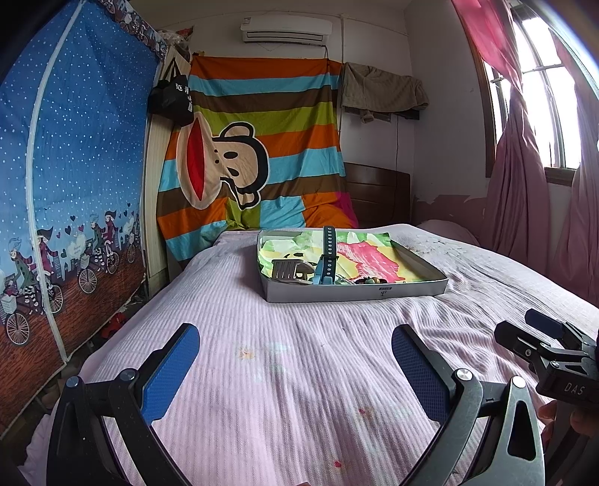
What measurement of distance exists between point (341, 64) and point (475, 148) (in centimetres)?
130.8

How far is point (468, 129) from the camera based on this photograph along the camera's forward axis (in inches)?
40.14

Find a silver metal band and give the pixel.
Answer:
(288, 270)

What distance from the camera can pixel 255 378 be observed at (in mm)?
173

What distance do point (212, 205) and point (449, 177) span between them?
5.299 feet

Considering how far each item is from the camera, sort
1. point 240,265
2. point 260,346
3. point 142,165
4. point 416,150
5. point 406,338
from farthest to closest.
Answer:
point 416,150 > point 142,165 > point 240,265 > point 260,346 > point 406,338

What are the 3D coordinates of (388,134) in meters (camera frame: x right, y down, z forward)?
(0.806, -1.102, 1.666)

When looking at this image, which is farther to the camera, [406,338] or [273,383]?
[273,383]

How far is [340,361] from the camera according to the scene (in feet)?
0.691

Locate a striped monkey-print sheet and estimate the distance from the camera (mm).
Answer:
[262,157], 1517 mm

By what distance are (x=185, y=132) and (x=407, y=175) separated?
1784mm

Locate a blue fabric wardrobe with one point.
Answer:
(71, 194)

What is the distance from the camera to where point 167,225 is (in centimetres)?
126.1

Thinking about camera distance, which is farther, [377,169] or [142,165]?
[377,169]

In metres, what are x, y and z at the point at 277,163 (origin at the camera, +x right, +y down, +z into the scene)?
(-0.132, -0.688, 1.526)

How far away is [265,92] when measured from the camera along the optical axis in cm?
142.2

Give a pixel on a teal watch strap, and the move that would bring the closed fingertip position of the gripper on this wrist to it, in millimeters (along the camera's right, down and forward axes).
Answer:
(326, 258), offset (42, -38, 187)

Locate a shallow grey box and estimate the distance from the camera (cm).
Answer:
(356, 292), 33.4 cm

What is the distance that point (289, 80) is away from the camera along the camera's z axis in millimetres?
1438

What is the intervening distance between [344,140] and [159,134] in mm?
1394

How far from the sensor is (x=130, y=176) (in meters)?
0.814

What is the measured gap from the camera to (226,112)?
140.2 centimetres
